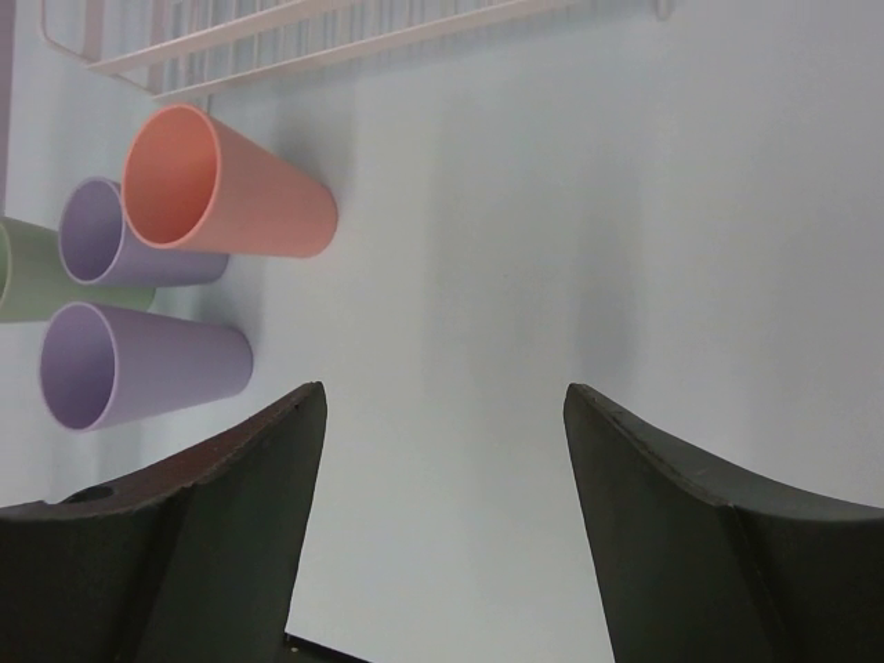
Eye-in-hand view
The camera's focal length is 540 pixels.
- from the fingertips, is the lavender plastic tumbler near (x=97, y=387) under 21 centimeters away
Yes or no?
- No.
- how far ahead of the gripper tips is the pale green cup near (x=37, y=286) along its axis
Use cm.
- 20.4 centimeters.
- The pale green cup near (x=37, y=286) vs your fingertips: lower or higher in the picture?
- Higher.
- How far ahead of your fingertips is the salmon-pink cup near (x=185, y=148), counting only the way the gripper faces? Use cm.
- 23.4 centimeters.
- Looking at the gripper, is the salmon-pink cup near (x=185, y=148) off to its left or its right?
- Left.
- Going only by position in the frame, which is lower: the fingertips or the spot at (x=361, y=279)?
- The fingertips.
